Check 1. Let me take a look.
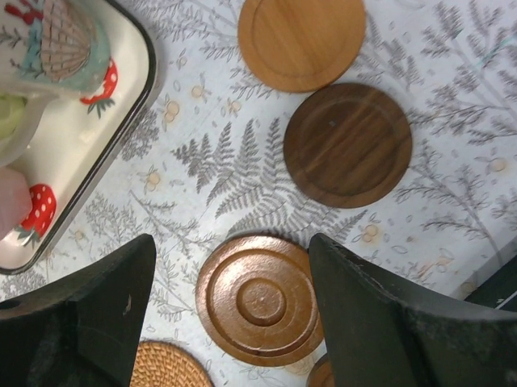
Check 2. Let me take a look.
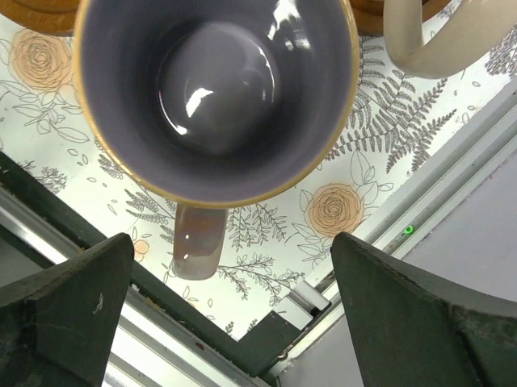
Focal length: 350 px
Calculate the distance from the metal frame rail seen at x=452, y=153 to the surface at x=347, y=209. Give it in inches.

3.7 inches.

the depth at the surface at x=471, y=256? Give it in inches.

10.3 inches.

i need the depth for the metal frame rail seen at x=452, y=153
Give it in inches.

10.7 inches.

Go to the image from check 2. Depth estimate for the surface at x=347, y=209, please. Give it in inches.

10.0 inches.

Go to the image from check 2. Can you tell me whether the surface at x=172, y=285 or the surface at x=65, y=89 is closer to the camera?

The surface at x=65, y=89.

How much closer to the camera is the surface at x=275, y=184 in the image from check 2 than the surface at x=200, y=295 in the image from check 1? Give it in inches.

6.7 inches.

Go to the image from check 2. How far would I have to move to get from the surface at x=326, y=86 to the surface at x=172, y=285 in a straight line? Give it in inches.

7.4 inches.

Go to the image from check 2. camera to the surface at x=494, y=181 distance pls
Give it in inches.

11.4 inches.

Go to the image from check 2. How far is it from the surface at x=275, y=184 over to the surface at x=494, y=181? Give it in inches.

9.9 inches.

